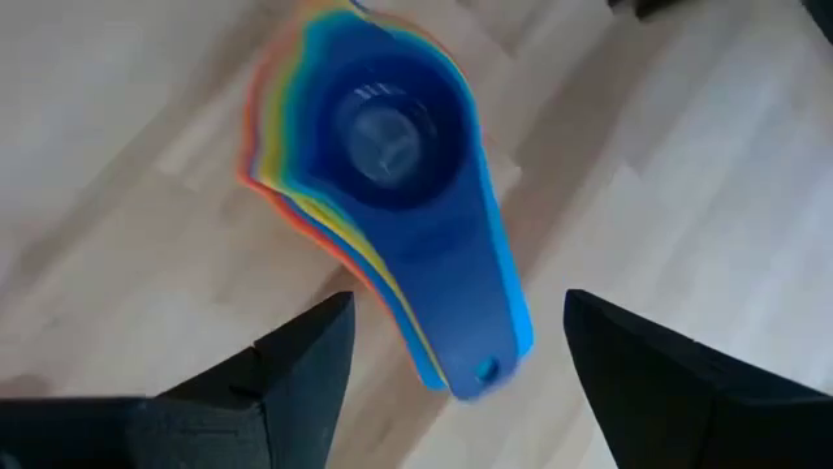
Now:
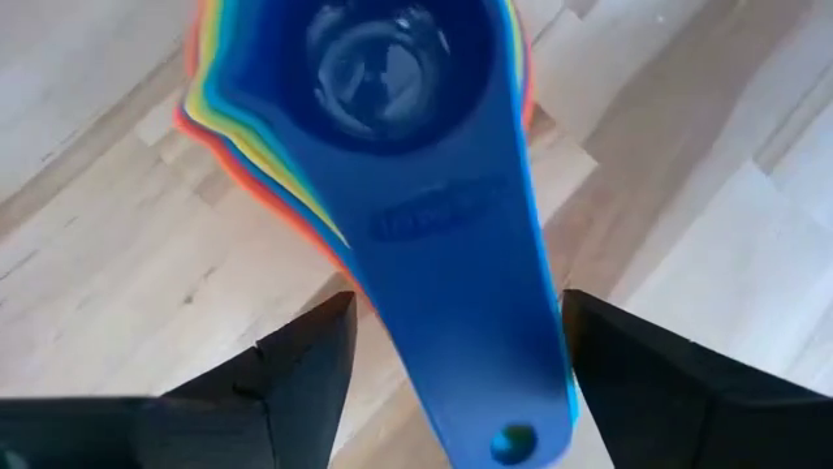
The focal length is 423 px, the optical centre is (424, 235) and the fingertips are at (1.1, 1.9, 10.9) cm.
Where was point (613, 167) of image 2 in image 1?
[534, 172]
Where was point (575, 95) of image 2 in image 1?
[507, 119]
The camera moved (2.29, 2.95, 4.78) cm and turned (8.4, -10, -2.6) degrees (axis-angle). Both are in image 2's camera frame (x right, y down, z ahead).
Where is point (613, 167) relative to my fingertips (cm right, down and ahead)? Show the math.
In image 1: (534, 172)
Lens distortion: small
Corrected for the turn = (534, 172) rotated by (-8.4, 10, 2.6) degrees = (617, 240)
Parallax in y = 240 − 167 = 73 px
Pixels from centre = 240 − 235 = 5 px
Depth = (focal length × move down − pixels from centre × move ahead) ÷ parallax = (423 × 2.95 − 5 × 4.78) ÷ 73 = (1247.85 − 23.9) ÷ 73 = 1223.95 ÷ 73 = 16.8 cm
Right of the camera = (x − centre x) × depth ÷ focal length = (613 − 424) × 16.8 ÷ 423 = 7.5 cm
Down from the camera = (y − centre y) × depth ÷ focal length = (167 − 235) × 16.8 ÷ 423 = -2.7 cm
Offset = (right, down, depth) − fingertips = (7.5, -2.7, 16.8) − (1.1, 1.9, 10.9) = (6.4, -4.6, 5.9) cm
Between the fingers? no
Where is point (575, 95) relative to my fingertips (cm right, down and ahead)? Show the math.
In image 1: (507, 119)
Lens distortion: small
Corrected for the turn = (507, 119) rotated by (-8.4, 10, 2.6) degrees = (588, 185)
Parallax in y = 185 − 95 = 90 px
Pixels from centre = 185 − 235 = -50 px
Depth = (focal length × move down − pixels from centre × move ahead) ÷ parallax = (423 × 2.95 − (-50) × 4.78) ÷ 90 = (1247.85 − (-239)) ÷ 90 = 1486.85 ÷ 90 = 16.5 cm
Right of the camera = (x − centre x) × depth ÷ focal length = (575 − 424) × 16.5 ÷ 423 = 5.9 cm
Down from the camera = (y − centre y) × depth ÷ focal length = (95 − 235) × 16.5 ÷ 423 = -5.5 cm
Offset = (right, down, depth) − fingertips = (5.9, -5.5, 16.5) − (1.1, 1.9, 10.9) = (4.8, -7.4, 5.6) cm
Between the fingers? no
